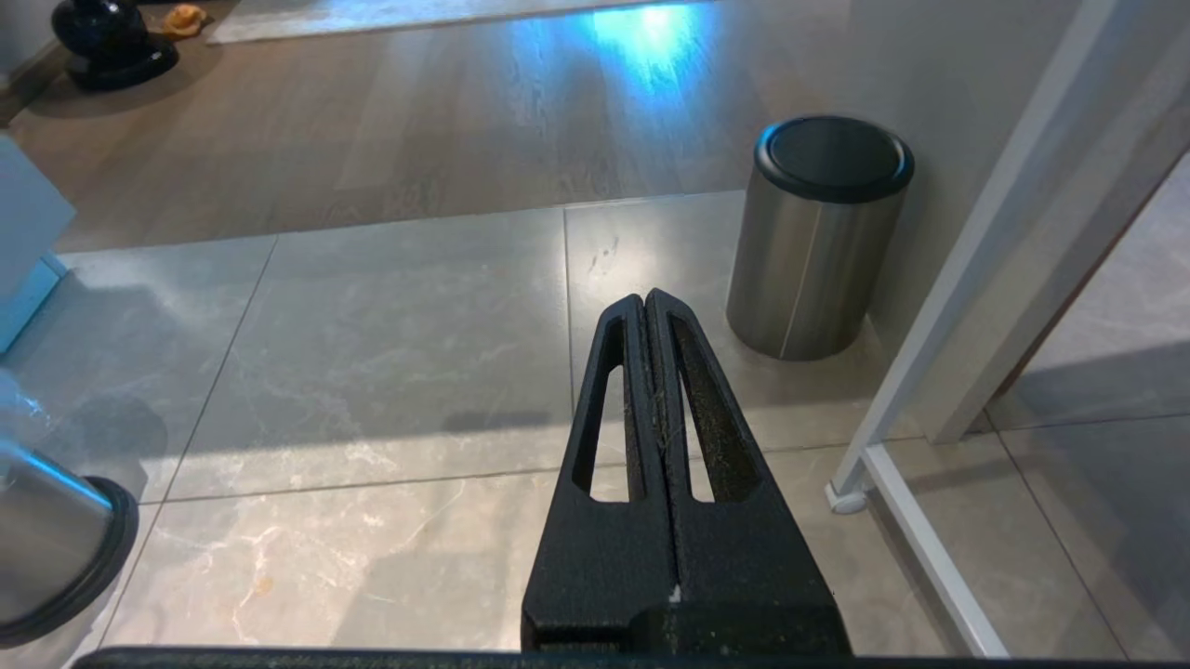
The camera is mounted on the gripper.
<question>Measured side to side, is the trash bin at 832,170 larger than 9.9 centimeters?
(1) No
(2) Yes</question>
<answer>(2) Yes</answer>
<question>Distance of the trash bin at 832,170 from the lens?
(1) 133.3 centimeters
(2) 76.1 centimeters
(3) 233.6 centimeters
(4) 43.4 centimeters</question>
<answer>(2) 76.1 centimeters</answer>
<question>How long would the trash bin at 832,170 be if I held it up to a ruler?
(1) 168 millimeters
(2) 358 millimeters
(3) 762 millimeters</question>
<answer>(2) 358 millimeters</answer>
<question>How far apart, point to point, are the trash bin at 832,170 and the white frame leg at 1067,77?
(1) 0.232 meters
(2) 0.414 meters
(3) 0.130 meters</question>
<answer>(2) 0.414 meters</answer>
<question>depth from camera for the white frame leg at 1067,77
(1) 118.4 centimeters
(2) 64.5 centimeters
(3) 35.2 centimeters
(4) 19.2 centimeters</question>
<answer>(3) 35.2 centimeters</answer>
